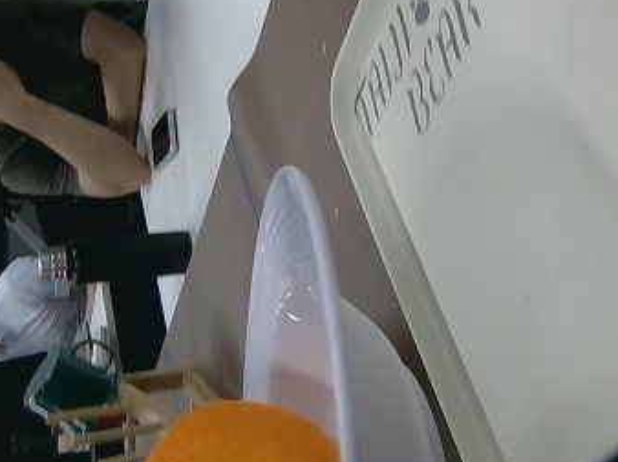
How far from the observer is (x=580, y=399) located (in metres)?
0.344

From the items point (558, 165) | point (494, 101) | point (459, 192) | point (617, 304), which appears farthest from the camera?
point (459, 192)

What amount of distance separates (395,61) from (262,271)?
0.163 m

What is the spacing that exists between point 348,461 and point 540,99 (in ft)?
0.736

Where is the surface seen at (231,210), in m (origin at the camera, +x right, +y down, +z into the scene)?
(-0.073, -0.019, 0.789)

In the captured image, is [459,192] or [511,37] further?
[459,192]

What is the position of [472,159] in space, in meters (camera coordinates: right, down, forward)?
(0.077, -0.034, 0.398)

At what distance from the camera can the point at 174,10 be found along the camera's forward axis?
3.756 feet

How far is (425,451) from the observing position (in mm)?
195

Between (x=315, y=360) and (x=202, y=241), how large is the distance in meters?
0.609

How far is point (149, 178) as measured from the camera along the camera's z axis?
134.6 centimetres

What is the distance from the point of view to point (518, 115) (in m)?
0.362

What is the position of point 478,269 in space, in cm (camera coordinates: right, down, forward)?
(7.9, 1.8, 40.1)

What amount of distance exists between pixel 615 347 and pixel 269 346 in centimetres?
13.2

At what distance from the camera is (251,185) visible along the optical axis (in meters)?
0.728

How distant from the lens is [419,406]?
0.681ft

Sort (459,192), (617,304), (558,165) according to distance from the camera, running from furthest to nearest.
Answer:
(459,192) → (558,165) → (617,304)

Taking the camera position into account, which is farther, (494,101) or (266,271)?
(494,101)

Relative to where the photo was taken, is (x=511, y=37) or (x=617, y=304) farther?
(x=511, y=37)

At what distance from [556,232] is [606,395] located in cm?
6.5

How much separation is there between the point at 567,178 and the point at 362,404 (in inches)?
7.21

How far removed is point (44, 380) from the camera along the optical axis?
0.884 metres

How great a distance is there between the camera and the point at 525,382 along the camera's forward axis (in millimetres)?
375
